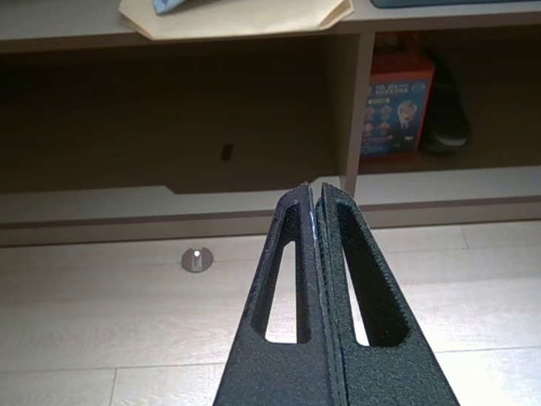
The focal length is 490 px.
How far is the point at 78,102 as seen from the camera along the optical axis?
1.083 m

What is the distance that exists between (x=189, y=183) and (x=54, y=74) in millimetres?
493

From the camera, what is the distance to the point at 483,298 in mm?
822

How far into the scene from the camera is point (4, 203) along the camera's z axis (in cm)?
91.3

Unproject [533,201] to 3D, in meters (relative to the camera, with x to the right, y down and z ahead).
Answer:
(0.474, -0.003, 0.875)

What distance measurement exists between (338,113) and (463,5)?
1.023 feet

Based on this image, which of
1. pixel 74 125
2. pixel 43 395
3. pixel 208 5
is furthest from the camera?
pixel 74 125

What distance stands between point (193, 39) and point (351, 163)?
0.332 m

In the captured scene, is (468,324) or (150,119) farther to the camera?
(150,119)

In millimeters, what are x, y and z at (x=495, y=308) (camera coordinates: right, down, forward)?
(379, 178, 811)

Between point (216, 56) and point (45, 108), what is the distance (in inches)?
15.73

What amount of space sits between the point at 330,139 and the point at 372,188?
15.0 cm

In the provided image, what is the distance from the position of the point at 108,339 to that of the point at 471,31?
3.383ft

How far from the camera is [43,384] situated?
76.0 centimetres

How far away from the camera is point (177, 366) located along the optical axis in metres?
0.770

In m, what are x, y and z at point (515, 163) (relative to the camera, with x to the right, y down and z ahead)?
(0.463, -0.075, 0.919)

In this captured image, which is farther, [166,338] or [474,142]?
[474,142]

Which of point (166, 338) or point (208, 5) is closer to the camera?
point (208, 5)

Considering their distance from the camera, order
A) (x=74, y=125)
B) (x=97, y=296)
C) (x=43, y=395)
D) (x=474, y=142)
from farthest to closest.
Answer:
(x=74, y=125) > (x=474, y=142) > (x=97, y=296) > (x=43, y=395)

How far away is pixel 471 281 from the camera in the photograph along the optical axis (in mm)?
844

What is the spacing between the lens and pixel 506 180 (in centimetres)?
89.3

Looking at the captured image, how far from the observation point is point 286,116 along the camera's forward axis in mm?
1029

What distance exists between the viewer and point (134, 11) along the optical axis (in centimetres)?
61.9
